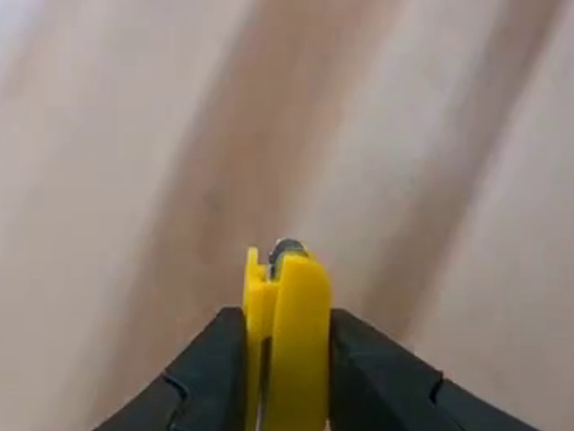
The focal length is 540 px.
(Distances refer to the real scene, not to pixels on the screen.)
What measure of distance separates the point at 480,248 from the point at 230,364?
0.344 ft

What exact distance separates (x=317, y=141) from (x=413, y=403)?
0.364 ft

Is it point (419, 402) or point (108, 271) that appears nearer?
point (419, 402)

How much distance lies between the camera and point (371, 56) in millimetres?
172

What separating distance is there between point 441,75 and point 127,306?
119 millimetres

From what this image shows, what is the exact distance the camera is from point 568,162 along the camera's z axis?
0.163 metres

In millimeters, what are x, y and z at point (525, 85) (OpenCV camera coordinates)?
(70, -38, 167)

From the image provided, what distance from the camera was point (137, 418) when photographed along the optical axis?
0.060m

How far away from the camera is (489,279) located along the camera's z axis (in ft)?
0.518

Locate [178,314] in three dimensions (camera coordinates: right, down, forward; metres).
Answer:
(-0.033, 0.030, 0.161)

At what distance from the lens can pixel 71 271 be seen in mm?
165

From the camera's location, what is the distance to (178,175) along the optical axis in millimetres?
168

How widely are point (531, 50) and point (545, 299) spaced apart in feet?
0.242

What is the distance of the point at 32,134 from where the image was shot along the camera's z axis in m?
0.174

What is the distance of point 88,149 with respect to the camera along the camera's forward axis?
172 millimetres

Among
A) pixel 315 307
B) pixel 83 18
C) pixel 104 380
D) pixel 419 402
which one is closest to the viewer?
pixel 419 402

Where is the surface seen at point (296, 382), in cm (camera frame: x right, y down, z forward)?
(0.1, 2.8, 9.0)

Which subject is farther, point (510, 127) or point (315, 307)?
point (510, 127)

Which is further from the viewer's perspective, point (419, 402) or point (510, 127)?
point (510, 127)

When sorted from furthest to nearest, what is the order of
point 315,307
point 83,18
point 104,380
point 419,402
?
point 83,18, point 104,380, point 315,307, point 419,402

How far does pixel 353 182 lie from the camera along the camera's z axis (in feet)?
0.541

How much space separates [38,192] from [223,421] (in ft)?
0.445

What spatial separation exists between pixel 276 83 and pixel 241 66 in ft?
0.042
